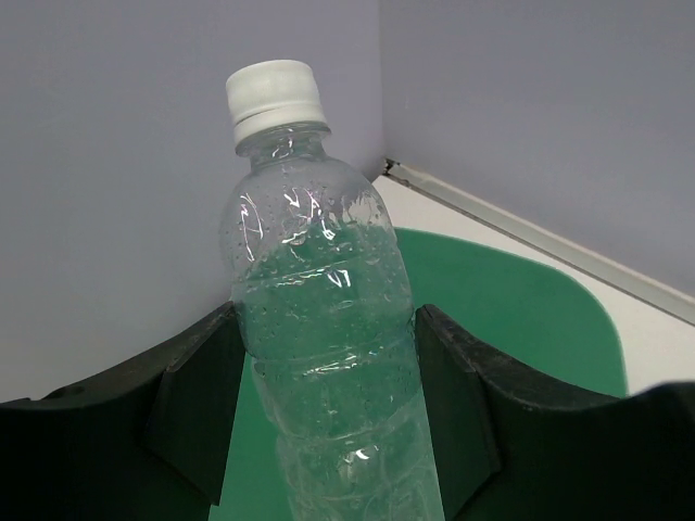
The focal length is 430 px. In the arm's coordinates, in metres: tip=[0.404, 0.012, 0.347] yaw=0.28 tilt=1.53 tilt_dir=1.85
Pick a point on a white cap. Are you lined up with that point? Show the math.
White cap: pixel (268, 92)
Where the gripper would land if lowered straight down: (333, 312)
Offset right in the image ~ -0.015 m
Offset up in the image ~ 0.040 m
Image right, in the arm's axes = (cos(yaw), sin(yaw)) = (cos(0.28), sin(0.28)) = (0.961, 0.276)
Image up, in the arm's axes = (-sin(yaw), cos(yaw)) = (-0.276, 0.961)
Move = offset right * image right + offset up * image up = -0.015 * (0.961, 0.276) + 0.040 * (-0.276, 0.961) = (-0.025, 0.034) m
Goal = tip + move = (0.404, 0.012) + (-0.025, 0.034) = (0.379, 0.046) m
Length of the move = sqrt((-0.025)**2 + 0.034**2) = 0.042 m
Lined up (within 0.02 m)? 0.042 >= 0.02, so no
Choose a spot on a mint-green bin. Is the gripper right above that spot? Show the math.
Mint-green bin: pixel (522, 306)
Where the gripper would land if lowered straight down: (333, 312)
Offset right in the image ~ 0.106 m
Offset up in the image ~ 0.061 m
Image right, in the arm's axes = (cos(yaw), sin(yaw)) = (cos(0.28), sin(0.28)) = (0.961, 0.276)
Image up, in the arm's axes = (-sin(yaw), cos(yaw)) = (-0.276, 0.961)
Move = offset right * image right + offset up * image up = 0.106 * (0.961, 0.276) + 0.061 * (-0.276, 0.961) = (0.085, 0.088) m
Goal = tip + move = (0.404, 0.012) + (0.085, 0.088) = (0.489, 0.100) m
Length of the move = sqrt(0.085**2 + 0.088**2) = 0.122 m
Lined up (within 0.02 m)? 0.122 >= 0.02, so no
